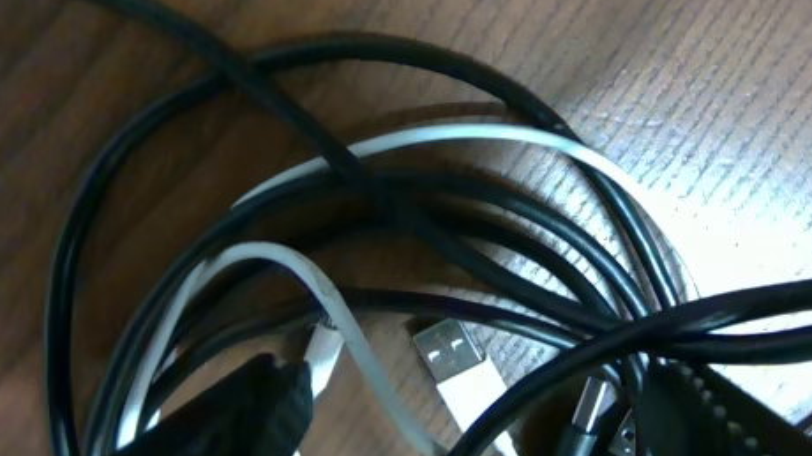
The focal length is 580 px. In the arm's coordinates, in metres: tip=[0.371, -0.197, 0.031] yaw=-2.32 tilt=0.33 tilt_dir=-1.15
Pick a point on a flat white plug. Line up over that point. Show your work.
Flat white plug: pixel (445, 354)
Spot straight below the gripper: (454, 321)
Offset right in the image ~ -0.001 m
Offset up in the image ~ -0.011 m
Image right, in the arm's axes = (cos(yaw), sin(yaw)) = (cos(-2.32), sin(-2.32)) = (-0.681, -0.732)
Image up, in the arm's axes = (-sin(yaw), cos(yaw)) = (0.732, -0.681)
Move = offset right * image right + offset up * image up = -0.001 * (-0.681, -0.732) + (-0.011) * (0.732, -0.681) = (-0.007, 0.008) m
Target = tip + move = (0.371, -0.197) + (-0.007, 0.008) = (0.364, -0.189) m
Length of the move = sqrt((-0.007)**2 + 0.008**2) = 0.011 m
Lined up already (within 0.02 m)? 0.011 < 0.02, so yes
